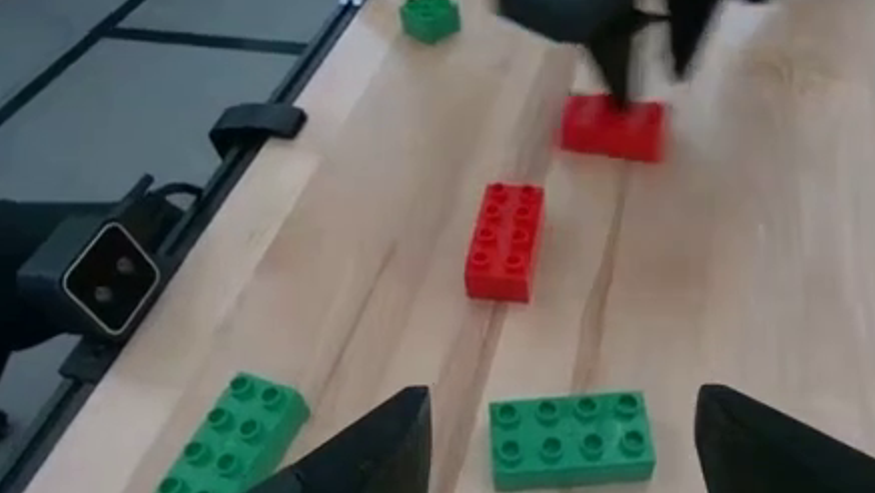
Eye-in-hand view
Input: If this photo were converted to a disparity image with closer points shown lighter, which would be darker, the green block at 569,439 or the green brick at 427,13?
[A] the green brick [B] the green block
Output: A
Input: Gust hitting the green block at 569,439 on its outward-facing side: would it move right or left in the photo?
[A] right [B] left
Output: B
Input: A time-of-flight sensor at the camera times light round trips. Which gives the longer round trip: the green block at 569,439 or the green brick at 427,13?
[A] the green block [B] the green brick
Output: B
Input: Which side should I shove the green block at 569,439 from, right or left, so it slides out of the frame across the closer side edge?
[A] left [B] right
Output: A
Input: Were the green brick at 427,13 dragged directly toward the gripper, would it drift right or left in this view?
[A] left [B] right
Output: B
